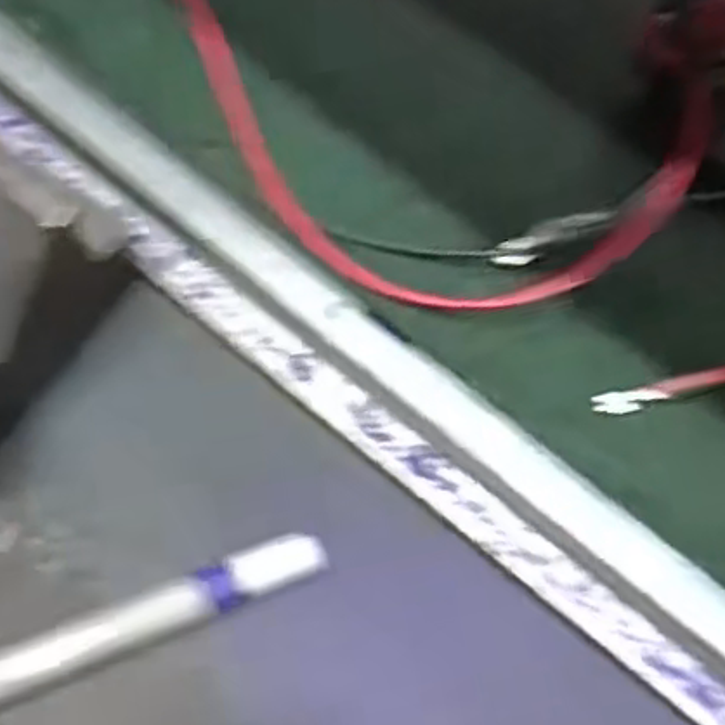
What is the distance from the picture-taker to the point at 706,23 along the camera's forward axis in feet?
1.25

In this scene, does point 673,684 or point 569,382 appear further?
point 569,382

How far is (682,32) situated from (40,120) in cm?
25.5

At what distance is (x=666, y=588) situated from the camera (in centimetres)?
37.7

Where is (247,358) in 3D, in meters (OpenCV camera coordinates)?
(-0.044, -0.002, 0.405)

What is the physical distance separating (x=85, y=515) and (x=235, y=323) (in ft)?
0.30

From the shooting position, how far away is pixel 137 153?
43.8cm

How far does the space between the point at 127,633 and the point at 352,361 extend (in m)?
0.13

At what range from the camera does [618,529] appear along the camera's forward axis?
385 millimetres

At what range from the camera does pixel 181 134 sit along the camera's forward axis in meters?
0.44

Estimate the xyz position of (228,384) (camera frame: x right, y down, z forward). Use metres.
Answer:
(-0.051, 0.008, 0.405)

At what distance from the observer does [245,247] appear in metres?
0.42

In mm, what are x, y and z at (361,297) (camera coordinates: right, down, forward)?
(0, -25, 415)

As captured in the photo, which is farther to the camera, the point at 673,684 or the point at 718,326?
the point at 718,326

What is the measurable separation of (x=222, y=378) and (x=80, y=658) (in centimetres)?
11.4

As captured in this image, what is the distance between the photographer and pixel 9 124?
44.2cm

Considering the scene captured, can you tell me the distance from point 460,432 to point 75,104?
0.696 ft

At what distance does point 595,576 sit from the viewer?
37.7 cm

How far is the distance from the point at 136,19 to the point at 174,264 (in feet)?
0.39

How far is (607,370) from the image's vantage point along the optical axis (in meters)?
0.41
